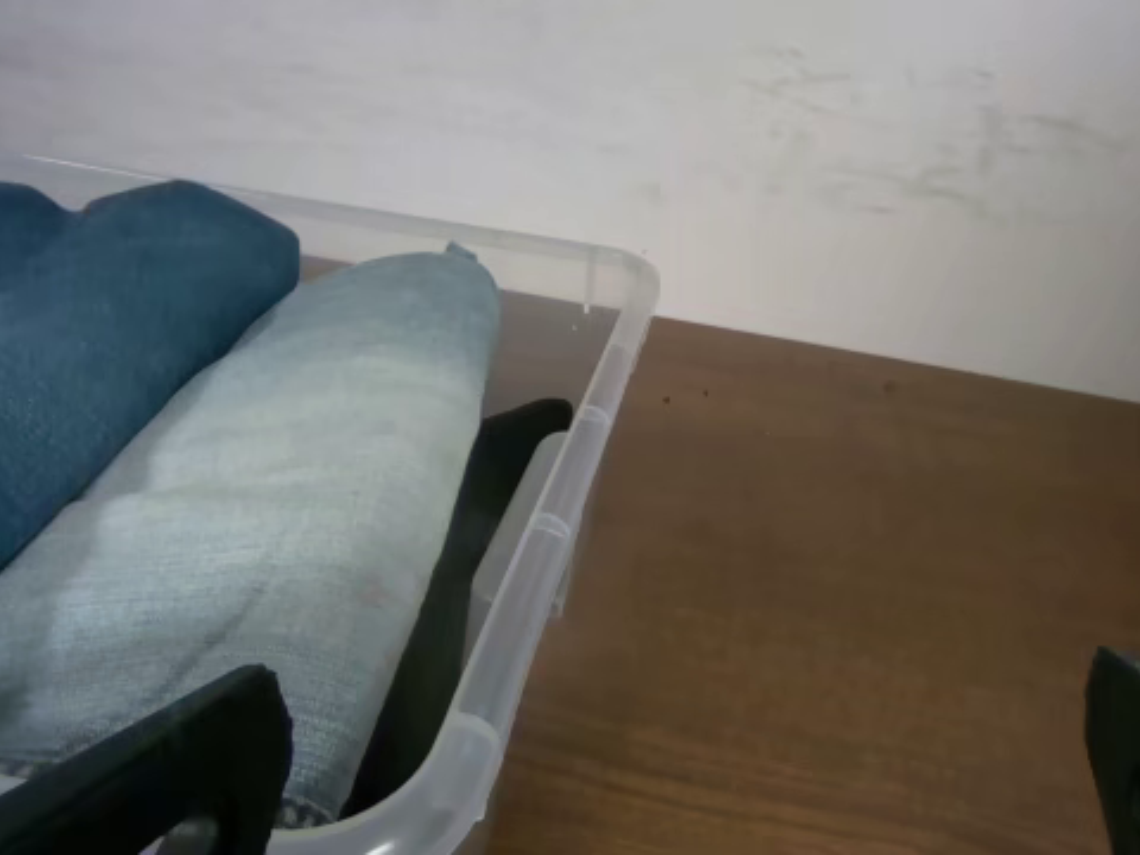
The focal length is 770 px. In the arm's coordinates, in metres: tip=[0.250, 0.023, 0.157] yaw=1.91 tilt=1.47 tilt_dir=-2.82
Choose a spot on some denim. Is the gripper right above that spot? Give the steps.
Denim: pixel (72, 307)
Going straight down, the gripper lands: below the picture
Gap right in the picture ≈ -0.184 m
Gap up in the picture ≈ 0.165 m
Picture right, in the arm's axes = (cos(yaw), sin(yaw)) = (cos(1.91), sin(1.91)) = (-0.333, 0.943)
Picture up, in the arm's axes = (-sin(yaw), cos(yaw)) = (-0.943, -0.333)
Move = gap right × picture right + gap up × picture up = -0.184 × (-0.333, 0.943) + 0.165 × (-0.943, -0.333) = (-0.094, -0.228) m
New position = tip + move = (0.250, 0.023) + (-0.094, -0.228) = (0.156, -0.205) m
Length of the move = √((-0.094)² + (-0.228)²) = 0.247 m
Lined up (within 0.02 m)? 0.247 ≥ 0.02, so no
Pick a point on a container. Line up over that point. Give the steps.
Container: pixel (578, 288)
Going straight down, the gripper lands: below the picture
Gap right in the picture ≈ -0.029 m
Gap up in the picture ≈ 0.263 m
Picture right, in the arm's axes = (cos(yaw), sin(yaw)) = (cos(1.91), sin(1.91)) = (-0.333, 0.943)
Picture up, in the arm's axes = (-sin(yaw), cos(yaw)) = (-0.943, -0.333)
Move = gap right × picture right + gap up × picture up = -0.029 × (-0.333, 0.943) + 0.263 × (-0.943, -0.333) = (-0.238, -0.115) m
New position = tip + move = (0.250, 0.023) + (-0.238, -0.115) = (0.012, -0.092) m
Length of the move = √((-0.238)² + (-0.115)²) = 0.264 m
Lined up already (within 0.02 m)? 0.264 ≥ 0.02, so no
